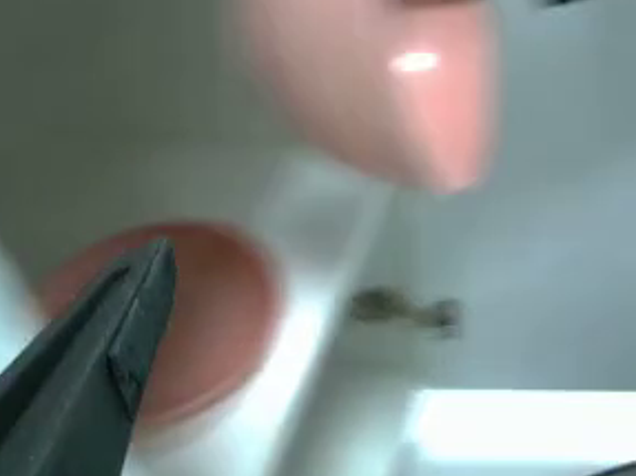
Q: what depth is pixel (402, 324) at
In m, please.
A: Approximately 0.696 m.
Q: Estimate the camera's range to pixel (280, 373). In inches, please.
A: Approximately 17.3 in.
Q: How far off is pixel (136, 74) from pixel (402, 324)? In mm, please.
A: Approximately 323 mm.
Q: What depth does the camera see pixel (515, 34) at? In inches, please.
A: Approximately 19.5 in.
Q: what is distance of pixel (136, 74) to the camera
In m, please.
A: Approximately 0.611 m.
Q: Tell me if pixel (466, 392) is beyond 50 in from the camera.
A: No.
